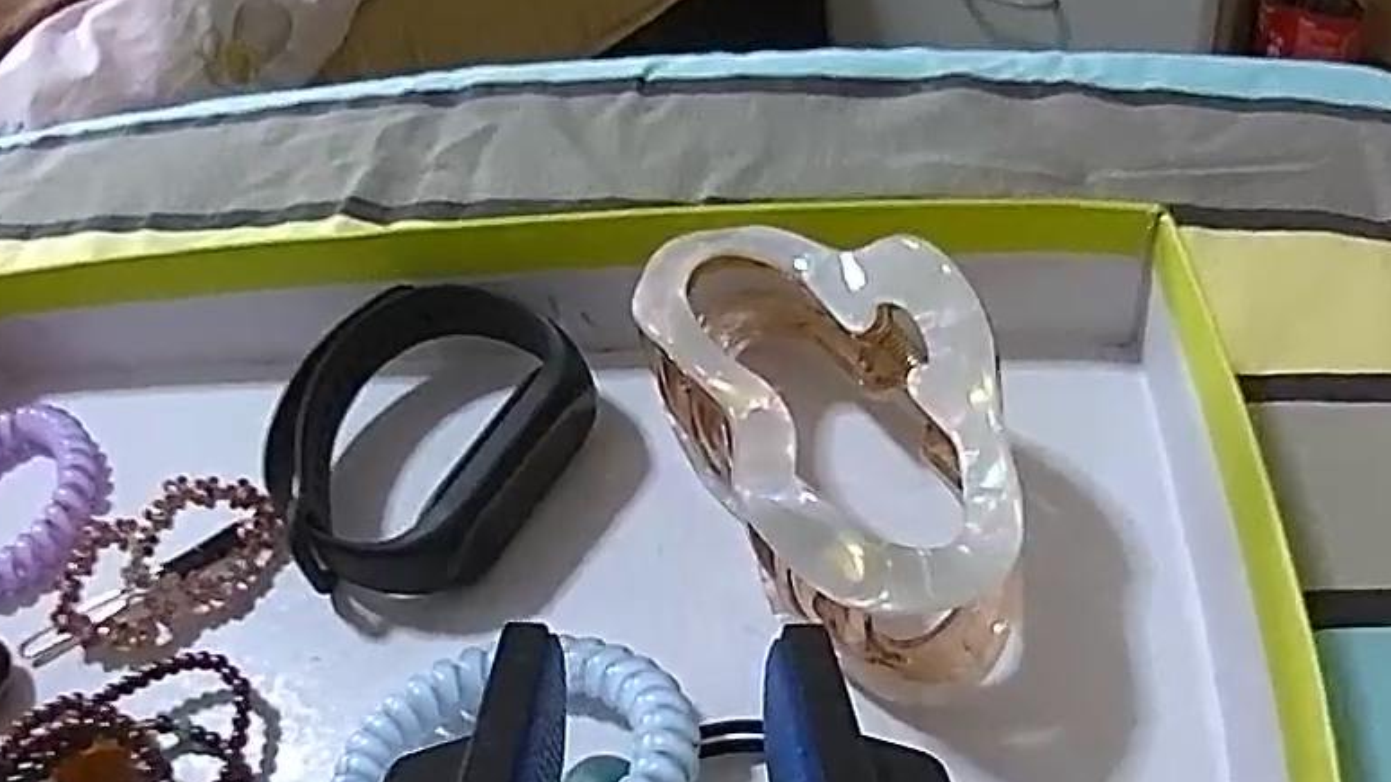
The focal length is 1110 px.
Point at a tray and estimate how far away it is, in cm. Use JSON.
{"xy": [1147, 737], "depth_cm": 15.3}
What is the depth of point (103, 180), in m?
0.313
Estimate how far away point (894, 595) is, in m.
0.136
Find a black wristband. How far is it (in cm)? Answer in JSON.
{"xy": [538, 430], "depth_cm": 19.0}
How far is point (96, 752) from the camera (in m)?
0.166
